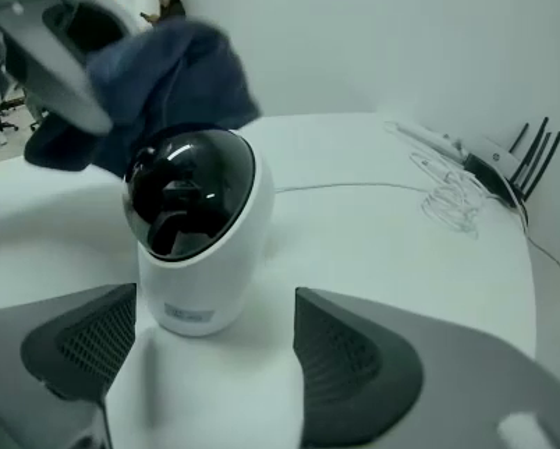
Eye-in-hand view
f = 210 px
Relative to the camera, the spot at pixel (410, 184) sits at a depth of 14 in.
The camera sees the spot at pixel (96, 148) at a depth of 3 in.
Measured from the camera, the closer of the spot at pixel (382, 27) and the spot at pixel (354, 234) is the spot at pixel (354, 234).
The Euclidean distance from the spot at pixel (323, 301) to the spot at pixel (236, 236) measures 2 in.
